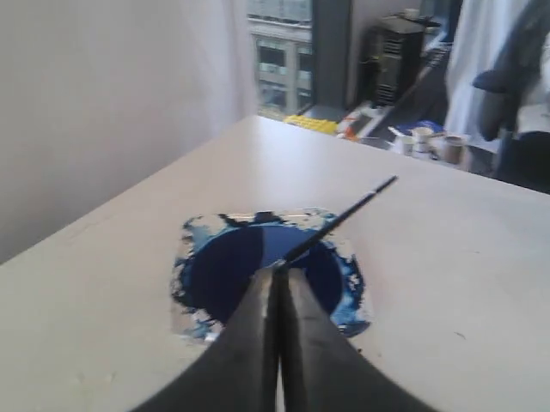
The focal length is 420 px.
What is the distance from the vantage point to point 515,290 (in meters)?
0.517

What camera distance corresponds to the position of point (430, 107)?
2.533 m

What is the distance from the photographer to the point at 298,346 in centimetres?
7.9

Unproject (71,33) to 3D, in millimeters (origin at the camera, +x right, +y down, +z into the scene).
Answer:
(-296, -225, 627)

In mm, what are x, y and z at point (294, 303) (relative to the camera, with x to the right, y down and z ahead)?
(5, 26, 94)

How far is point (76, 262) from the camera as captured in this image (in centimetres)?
59.5

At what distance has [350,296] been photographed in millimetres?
510

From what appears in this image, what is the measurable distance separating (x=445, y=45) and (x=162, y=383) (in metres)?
3.489

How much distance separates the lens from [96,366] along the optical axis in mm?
453

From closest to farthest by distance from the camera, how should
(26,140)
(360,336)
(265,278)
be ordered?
(265,278)
(360,336)
(26,140)

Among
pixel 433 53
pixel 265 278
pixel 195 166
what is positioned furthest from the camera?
pixel 433 53

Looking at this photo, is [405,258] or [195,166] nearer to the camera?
[405,258]

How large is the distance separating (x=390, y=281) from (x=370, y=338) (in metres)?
0.095

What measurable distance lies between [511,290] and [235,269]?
1.123ft

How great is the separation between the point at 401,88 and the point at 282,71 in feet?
2.518

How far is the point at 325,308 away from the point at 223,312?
0.395 feet

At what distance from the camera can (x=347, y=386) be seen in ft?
0.213

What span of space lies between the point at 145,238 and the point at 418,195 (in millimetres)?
439

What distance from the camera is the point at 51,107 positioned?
2.065ft

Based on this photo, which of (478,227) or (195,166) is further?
(195,166)

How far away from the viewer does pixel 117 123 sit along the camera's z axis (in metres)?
0.736

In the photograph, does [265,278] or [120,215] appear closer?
[265,278]

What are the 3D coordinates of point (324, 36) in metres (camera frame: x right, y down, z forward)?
(0.291, -0.862, 2.430)
